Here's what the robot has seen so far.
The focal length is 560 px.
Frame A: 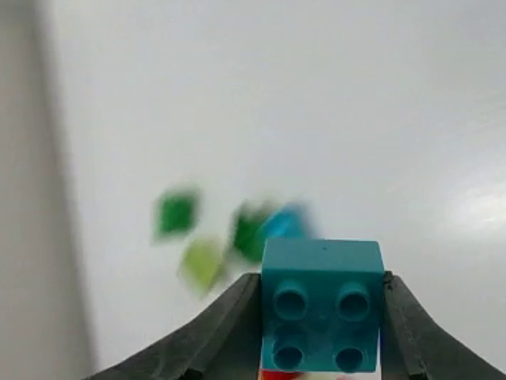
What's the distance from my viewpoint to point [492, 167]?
0.312 m.
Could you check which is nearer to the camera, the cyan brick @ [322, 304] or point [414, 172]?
The cyan brick @ [322, 304].
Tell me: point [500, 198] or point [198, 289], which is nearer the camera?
Point [500, 198].
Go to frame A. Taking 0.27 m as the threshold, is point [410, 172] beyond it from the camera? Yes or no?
Yes.
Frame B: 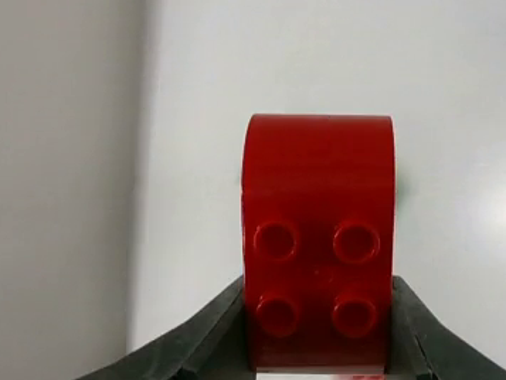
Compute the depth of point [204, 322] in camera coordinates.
0.109 m.
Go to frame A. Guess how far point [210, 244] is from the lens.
0.565 m.
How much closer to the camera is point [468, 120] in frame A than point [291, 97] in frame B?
0.189 m.
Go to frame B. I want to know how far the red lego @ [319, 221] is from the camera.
0.113 m.
